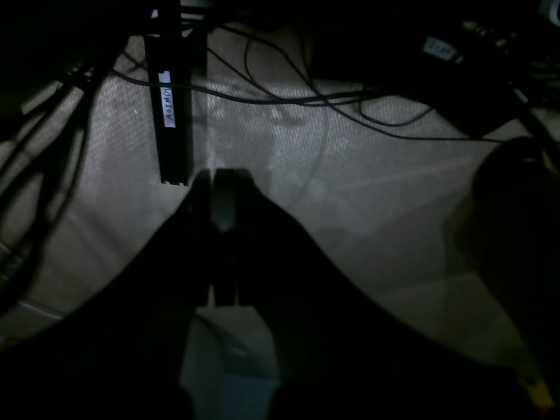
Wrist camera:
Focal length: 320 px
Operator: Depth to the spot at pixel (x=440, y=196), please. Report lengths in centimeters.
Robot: 68.8 cm
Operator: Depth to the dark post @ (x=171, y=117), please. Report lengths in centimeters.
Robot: 52.6 cm
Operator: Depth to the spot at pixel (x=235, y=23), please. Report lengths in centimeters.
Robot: 46.3 cm
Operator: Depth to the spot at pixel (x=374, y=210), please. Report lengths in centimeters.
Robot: 70.7 cm
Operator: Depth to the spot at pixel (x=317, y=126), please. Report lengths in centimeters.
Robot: 57.4 cm
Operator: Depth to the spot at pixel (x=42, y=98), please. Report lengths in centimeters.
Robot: 54.1 cm
